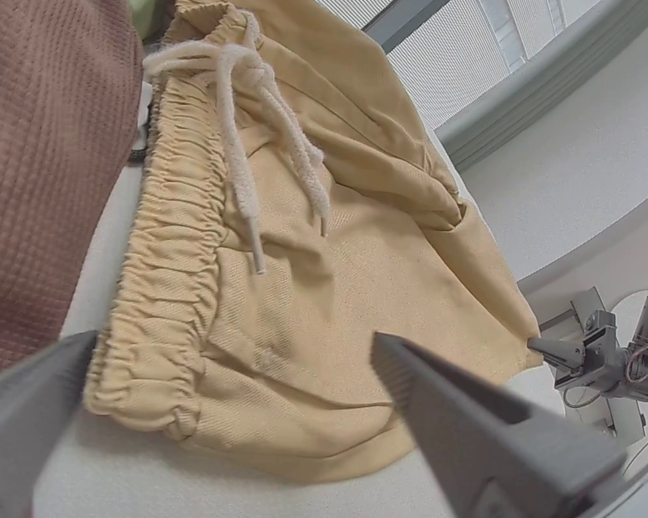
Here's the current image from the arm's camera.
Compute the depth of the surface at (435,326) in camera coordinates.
268 mm
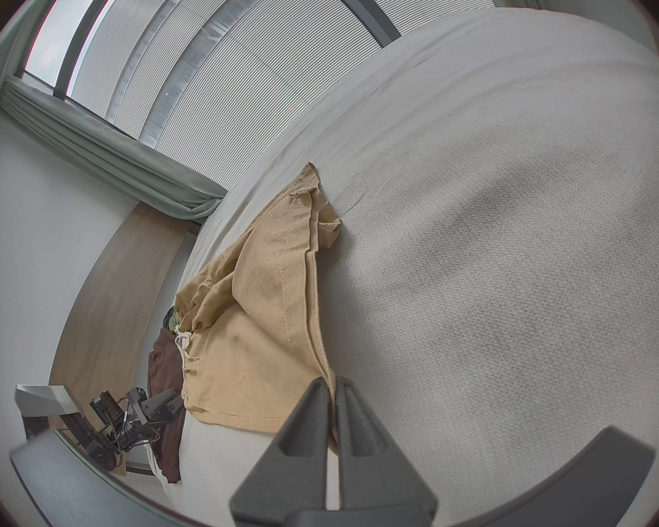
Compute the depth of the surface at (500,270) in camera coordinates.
89 mm
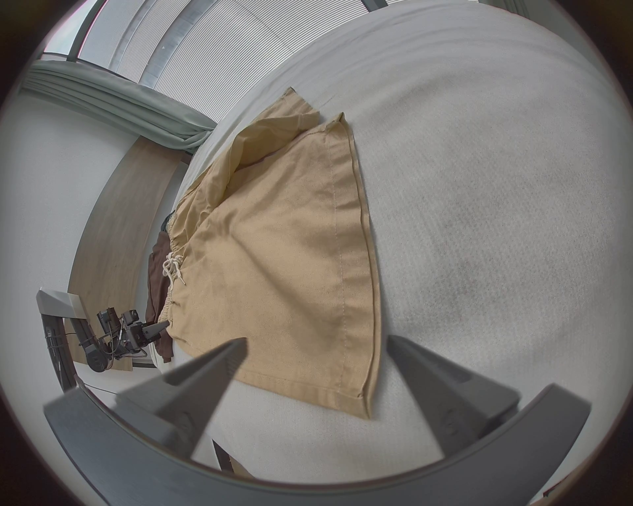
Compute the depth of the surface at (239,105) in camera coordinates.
664 mm
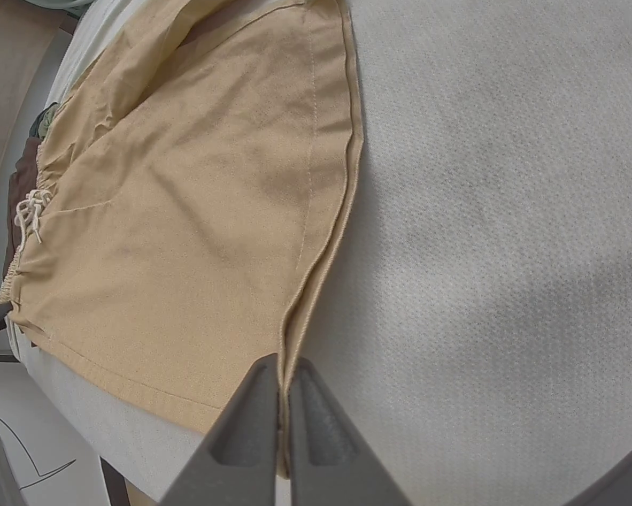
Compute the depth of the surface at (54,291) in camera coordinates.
236 mm
